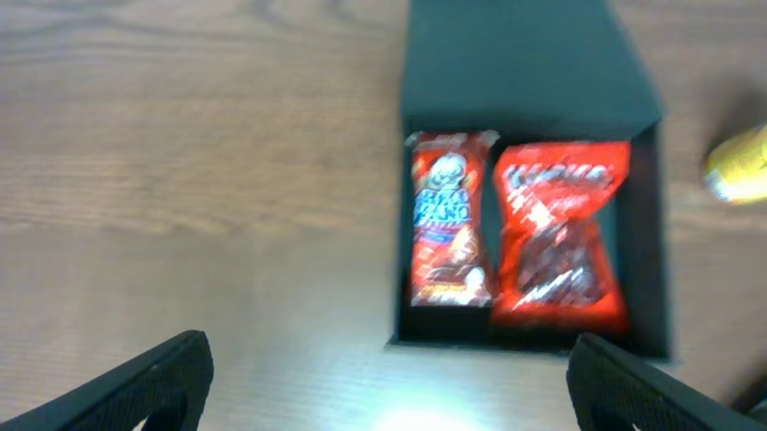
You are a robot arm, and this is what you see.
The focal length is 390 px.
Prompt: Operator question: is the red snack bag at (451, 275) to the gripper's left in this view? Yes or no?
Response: No.

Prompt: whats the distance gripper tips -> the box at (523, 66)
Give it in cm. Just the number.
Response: 31.3

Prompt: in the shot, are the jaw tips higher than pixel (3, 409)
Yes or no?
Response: Yes.

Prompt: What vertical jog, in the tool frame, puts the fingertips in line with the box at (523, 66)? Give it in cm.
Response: 4.1 up

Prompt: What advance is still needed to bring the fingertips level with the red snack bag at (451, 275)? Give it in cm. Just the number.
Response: 18.5

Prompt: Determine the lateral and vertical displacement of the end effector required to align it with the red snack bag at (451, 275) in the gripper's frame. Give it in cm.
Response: 5.1 to the right / 10.5 down

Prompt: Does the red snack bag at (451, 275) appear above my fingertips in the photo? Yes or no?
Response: Yes.

